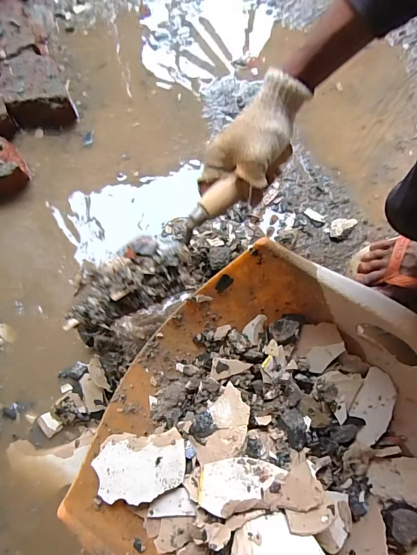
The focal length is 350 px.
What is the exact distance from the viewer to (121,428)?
33.3cm

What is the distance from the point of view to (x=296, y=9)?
0.80 m

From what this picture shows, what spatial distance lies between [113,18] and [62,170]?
13.25 inches

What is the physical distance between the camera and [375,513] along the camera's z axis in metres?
0.38

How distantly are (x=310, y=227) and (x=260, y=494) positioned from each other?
421mm

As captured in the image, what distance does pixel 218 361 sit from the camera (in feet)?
1.29

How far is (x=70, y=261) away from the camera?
57.0 cm

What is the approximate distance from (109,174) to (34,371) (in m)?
0.36

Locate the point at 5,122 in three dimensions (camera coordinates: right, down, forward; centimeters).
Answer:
(-35.0, -25.4, 62.1)

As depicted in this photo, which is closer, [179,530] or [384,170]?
[179,530]

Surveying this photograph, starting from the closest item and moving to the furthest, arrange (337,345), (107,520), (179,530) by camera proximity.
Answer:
(107,520)
(179,530)
(337,345)

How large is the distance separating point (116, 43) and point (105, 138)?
0.642 ft

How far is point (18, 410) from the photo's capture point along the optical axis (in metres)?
0.46

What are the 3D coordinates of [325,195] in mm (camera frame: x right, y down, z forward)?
(189, -124, 638)

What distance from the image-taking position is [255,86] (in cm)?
70.9

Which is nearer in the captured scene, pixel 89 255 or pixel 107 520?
pixel 107 520

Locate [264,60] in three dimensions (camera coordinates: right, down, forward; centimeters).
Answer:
(9.5, -38.3, 73.9)

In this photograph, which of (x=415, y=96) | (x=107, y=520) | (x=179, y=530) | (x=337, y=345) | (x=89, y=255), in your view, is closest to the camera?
(x=107, y=520)

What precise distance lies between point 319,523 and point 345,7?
484 millimetres

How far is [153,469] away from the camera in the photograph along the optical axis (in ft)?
1.05

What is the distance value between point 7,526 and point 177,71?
803 mm

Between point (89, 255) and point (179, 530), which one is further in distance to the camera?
point (89, 255)

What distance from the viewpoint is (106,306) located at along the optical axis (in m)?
0.39
